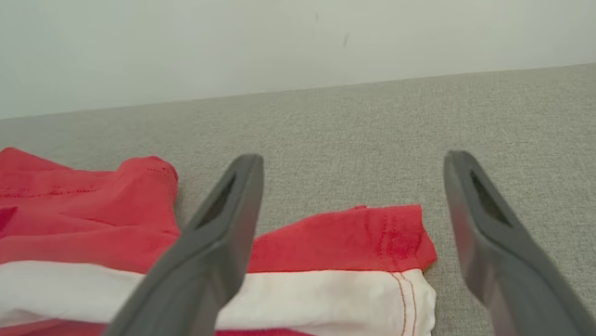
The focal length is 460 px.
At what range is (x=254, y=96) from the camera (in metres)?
0.485

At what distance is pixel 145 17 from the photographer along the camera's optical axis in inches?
26.39

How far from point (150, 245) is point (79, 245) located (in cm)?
3.6

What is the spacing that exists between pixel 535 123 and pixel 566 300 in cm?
28.4

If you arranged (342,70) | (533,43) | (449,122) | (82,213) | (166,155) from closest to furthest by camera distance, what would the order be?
(82,213) → (449,122) → (166,155) → (533,43) → (342,70)

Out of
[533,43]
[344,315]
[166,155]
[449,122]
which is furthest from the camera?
[533,43]

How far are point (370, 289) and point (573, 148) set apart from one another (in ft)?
0.600

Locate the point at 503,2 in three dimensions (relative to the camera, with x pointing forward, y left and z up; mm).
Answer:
(525, -254, 206)

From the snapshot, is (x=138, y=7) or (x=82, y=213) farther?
(x=138, y=7)

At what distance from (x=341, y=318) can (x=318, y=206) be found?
0.330ft

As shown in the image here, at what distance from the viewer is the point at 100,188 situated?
0.312 m

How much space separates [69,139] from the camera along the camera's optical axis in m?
0.478

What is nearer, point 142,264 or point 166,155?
point 142,264

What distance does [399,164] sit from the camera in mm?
305

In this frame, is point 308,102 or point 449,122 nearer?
point 449,122

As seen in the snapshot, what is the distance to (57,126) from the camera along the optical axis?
52.5cm

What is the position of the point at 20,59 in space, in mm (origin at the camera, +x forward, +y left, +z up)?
(769, 429, 170)

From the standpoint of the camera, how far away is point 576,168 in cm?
26.0

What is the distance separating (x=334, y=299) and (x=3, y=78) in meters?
0.801

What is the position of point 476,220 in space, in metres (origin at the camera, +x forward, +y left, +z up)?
(0.085, -0.035, -0.010)

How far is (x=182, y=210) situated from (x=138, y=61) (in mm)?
466

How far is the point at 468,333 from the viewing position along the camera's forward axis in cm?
19.3

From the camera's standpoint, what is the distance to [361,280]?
203mm
